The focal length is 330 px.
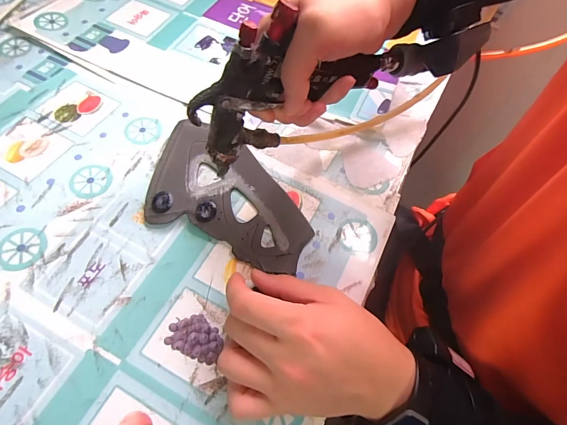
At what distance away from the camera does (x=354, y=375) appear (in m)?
0.224

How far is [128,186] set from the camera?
332mm

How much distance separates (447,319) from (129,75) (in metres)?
0.478

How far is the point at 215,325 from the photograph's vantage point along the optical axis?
0.276 metres

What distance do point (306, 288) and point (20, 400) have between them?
22.7 cm

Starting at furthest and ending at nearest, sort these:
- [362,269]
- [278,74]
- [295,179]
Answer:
[295,179] → [362,269] → [278,74]

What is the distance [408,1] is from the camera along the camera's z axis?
246 mm

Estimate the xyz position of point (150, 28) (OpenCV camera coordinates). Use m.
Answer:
(-0.183, -0.254, 0.453)

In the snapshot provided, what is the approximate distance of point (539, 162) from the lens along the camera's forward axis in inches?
9.32

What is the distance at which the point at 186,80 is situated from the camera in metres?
0.415

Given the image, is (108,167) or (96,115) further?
(96,115)

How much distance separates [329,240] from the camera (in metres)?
0.322

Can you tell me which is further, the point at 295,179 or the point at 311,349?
the point at 295,179

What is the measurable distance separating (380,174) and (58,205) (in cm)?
33.0

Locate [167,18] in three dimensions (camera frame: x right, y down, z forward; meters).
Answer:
(-0.165, -0.276, 0.467)

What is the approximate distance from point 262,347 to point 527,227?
0.216 meters

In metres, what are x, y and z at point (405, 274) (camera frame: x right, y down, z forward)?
(0.167, 0.085, 0.447)

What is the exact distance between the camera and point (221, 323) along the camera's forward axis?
0.912ft

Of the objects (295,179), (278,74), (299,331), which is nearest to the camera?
(299,331)

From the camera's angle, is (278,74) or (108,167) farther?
(108,167)

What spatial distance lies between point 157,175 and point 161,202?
38 millimetres

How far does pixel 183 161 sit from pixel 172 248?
9.8 centimetres

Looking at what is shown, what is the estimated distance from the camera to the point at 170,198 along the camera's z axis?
32.0 centimetres
